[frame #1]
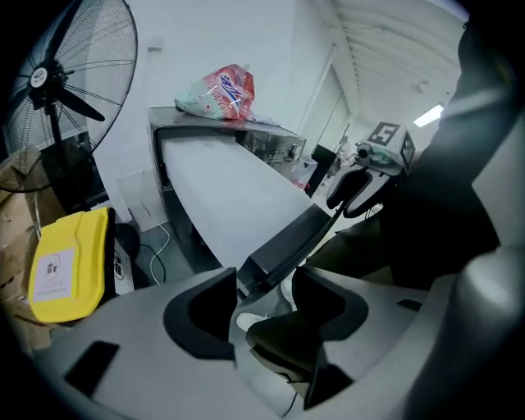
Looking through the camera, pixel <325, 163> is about 199 centimetres away.
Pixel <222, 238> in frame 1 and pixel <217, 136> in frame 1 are 26 centimetres apart.
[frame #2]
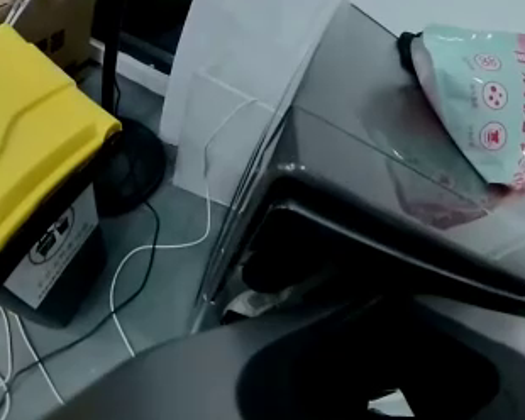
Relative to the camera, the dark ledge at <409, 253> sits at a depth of 10 centimetres.
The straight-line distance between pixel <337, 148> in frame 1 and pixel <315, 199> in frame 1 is 114 centimetres.
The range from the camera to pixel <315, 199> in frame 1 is 259 centimetres.
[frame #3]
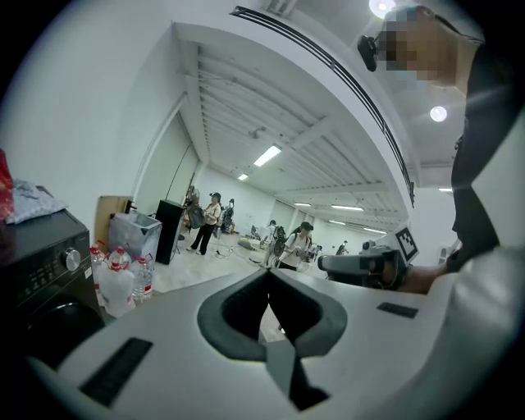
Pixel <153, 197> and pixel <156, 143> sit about 127 centimetres from each other.
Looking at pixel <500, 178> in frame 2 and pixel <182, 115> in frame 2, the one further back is pixel <182, 115> in frame 2.
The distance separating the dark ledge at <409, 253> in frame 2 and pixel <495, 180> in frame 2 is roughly 13 centimetres.
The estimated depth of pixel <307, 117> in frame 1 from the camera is 167 centimetres.
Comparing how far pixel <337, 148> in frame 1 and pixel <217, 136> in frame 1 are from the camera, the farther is pixel <337, 148> in frame 1.
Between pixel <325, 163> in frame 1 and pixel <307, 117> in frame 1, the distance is 85 centimetres.
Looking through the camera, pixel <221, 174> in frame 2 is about 93 centimetres away.
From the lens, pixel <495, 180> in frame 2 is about 14 centimetres away.
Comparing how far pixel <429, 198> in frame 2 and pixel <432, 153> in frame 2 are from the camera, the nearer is pixel <429, 198> in frame 2.
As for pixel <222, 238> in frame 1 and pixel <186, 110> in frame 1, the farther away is pixel <186, 110> in frame 1.
